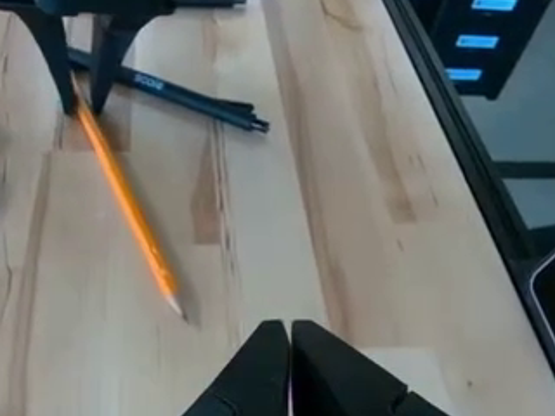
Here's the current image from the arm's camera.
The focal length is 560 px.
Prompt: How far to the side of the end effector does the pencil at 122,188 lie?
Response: Roughly 0.072 metres to the left.

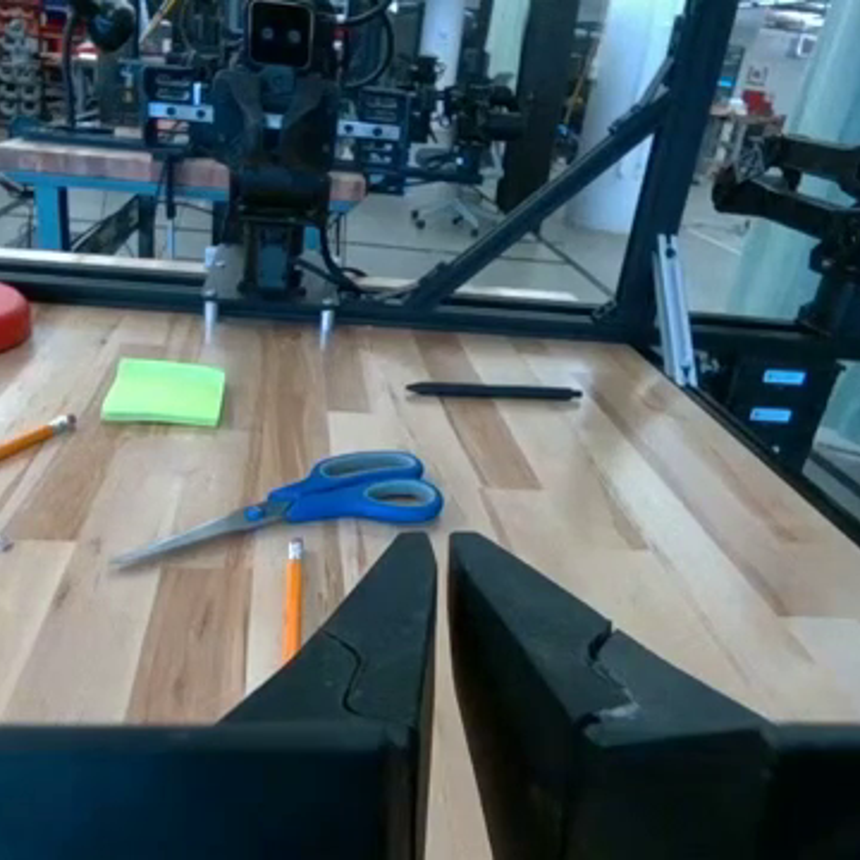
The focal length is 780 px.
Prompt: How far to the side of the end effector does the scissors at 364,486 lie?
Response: Roughly 0.022 metres to the left.

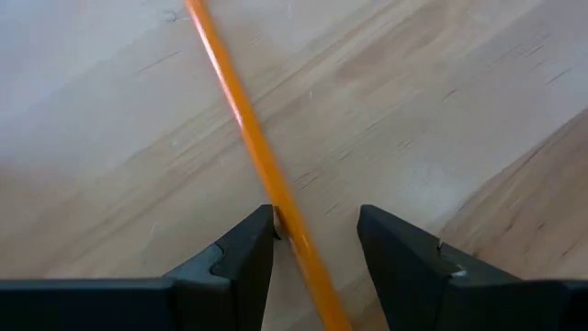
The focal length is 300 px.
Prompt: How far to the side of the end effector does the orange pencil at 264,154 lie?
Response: Roughly 0.023 metres to the left.

